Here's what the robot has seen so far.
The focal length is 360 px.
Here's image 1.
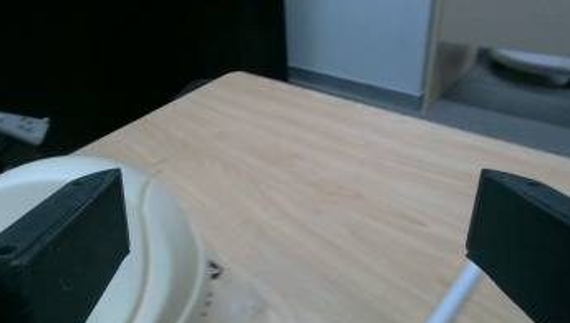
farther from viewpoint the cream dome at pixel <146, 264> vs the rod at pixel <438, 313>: The rod.
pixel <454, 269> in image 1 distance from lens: 33 centimeters.
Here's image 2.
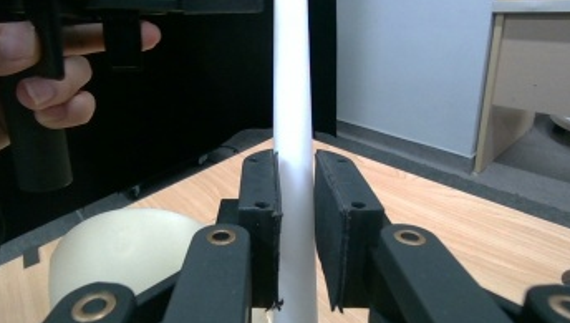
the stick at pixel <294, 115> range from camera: 10 centimeters.
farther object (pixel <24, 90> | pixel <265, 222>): Pixel <24, 90>.
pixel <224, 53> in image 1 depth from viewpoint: 166 centimeters.
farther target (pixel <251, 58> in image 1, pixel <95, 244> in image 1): Pixel <251, 58> in image 1.
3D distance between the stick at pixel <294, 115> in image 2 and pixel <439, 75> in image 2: 161 centimeters.
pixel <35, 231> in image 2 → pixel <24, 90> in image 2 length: 149 centimeters.
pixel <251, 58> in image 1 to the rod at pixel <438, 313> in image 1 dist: 155 centimeters.
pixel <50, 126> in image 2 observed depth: 18 centimeters.
